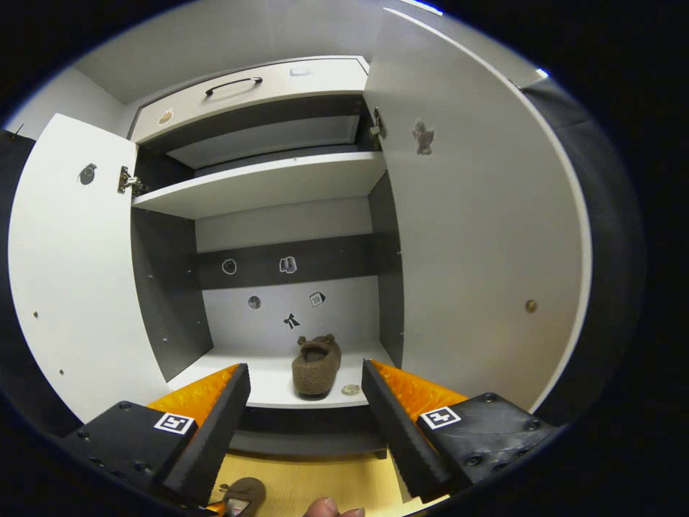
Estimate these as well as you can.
Of the pair the point at (287, 96) and the point at (161, 250), the one farther out is the point at (161, 250).
Depth-wise, of the shelf shoe at pixel (315, 366) and the point at (317, 302), the nearer is the shelf shoe at pixel (315, 366).
In the comparison between the point at (281, 151) and the point at (217, 204), the closer to the camera is the point at (217, 204).
The distance from the camera to the point at (438, 412) is 7 cm.
From the lens, the point at (228, 131) is about 36 cm away.
Measured in 3D, the distance from the point at (161, 250) to the shelf shoe at pixel (315, 366) is 42 cm.
The direct distance between the point at (438, 412) and the point at (217, 204) works out to 54 cm.
